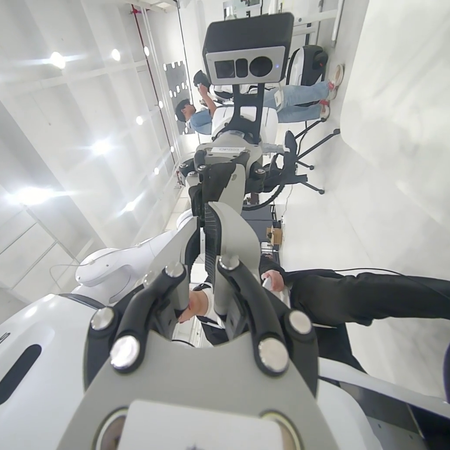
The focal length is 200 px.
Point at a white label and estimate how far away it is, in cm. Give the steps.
Pixel: (158, 432)
Edge pixels: (123, 430), (279, 430)
Span in pixels = 279 - 123 = 156 px
Physical span ≈ 3.4 cm
Depth = focal length * physical span / span in pixels = 200 * 3.4 / 156 = 4.4 cm
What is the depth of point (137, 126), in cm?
473.1
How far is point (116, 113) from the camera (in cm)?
423.2
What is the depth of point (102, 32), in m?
3.901
